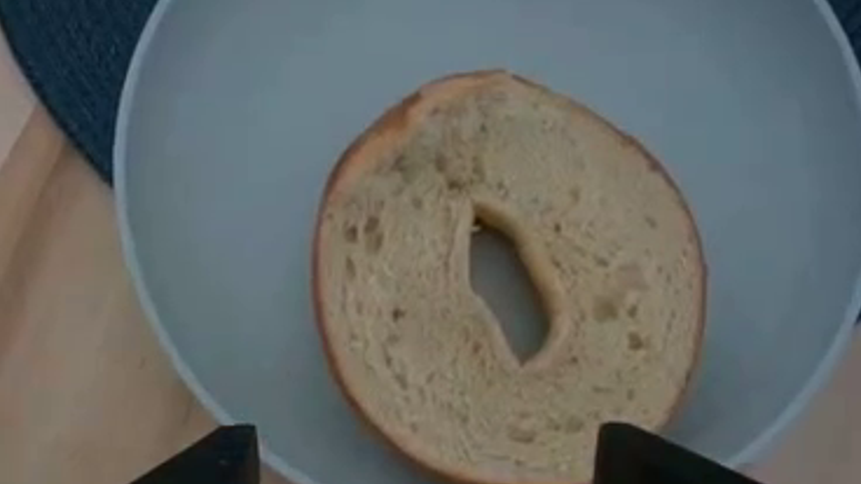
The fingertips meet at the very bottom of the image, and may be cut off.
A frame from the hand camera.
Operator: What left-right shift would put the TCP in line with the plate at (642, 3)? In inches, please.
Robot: Best guess: 2.7 inches right.
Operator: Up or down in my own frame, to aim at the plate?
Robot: Shift up, then it points at the plate.
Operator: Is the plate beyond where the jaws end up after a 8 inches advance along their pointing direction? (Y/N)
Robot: N
